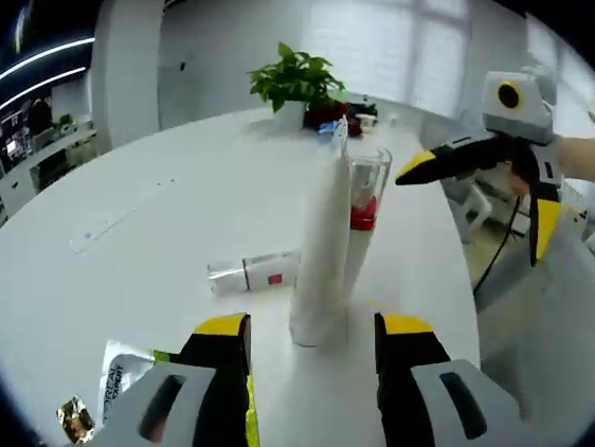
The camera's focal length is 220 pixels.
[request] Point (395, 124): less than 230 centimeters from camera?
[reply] Yes
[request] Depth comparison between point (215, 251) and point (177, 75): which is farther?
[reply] Point (177, 75)
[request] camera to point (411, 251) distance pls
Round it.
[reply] 31 centimeters
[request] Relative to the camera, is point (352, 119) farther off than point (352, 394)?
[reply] Yes
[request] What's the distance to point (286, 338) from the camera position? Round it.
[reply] 19 centimeters
